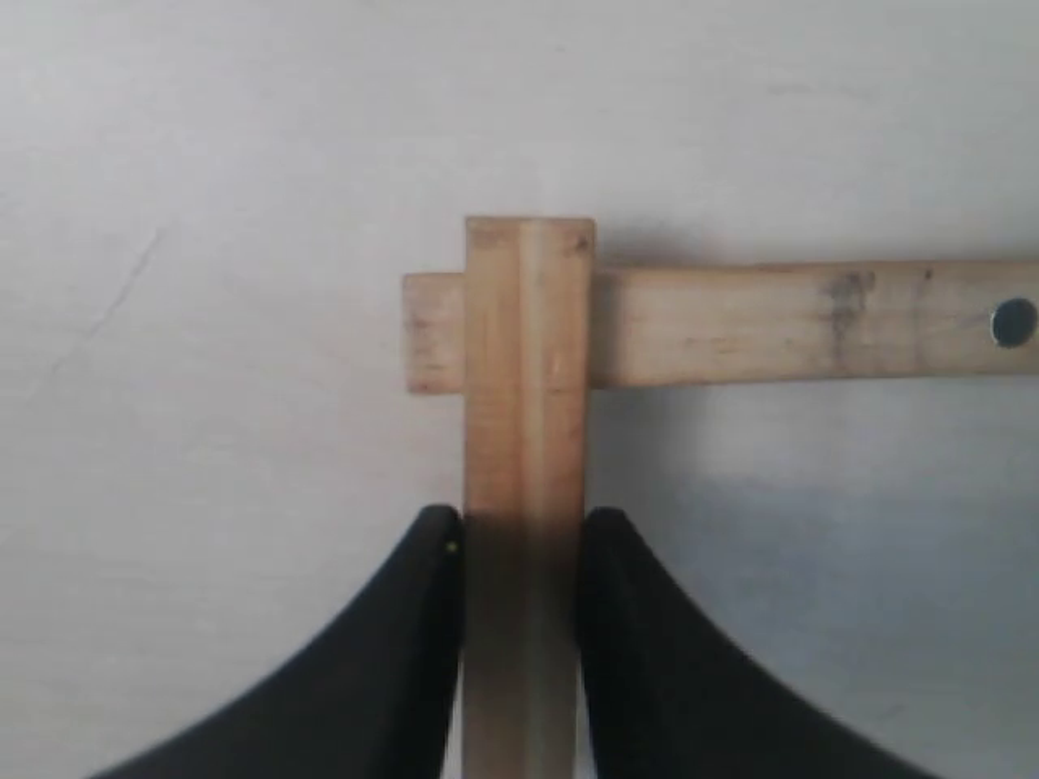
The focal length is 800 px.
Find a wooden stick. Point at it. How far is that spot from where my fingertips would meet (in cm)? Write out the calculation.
Where the fingertips would meet: at (527, 566), depth ≈ 12.0 cm
Wooden stick: at (528, 266), depth ≈ 10.4 cm
Forward = object depth - fingertip depth = 10.4 - 12.0 = -1.6 cm
Right of the fingertips ≈ 0.0 cm
Down from the fingertips ≈ -4.3 cm
Total distance = √(forward² + right² + down²) = √((-1.6)² + 0.0² + (-4.3)²) = 4.6 cm
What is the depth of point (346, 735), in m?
0.062
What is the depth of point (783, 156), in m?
0.132
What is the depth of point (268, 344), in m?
0.142
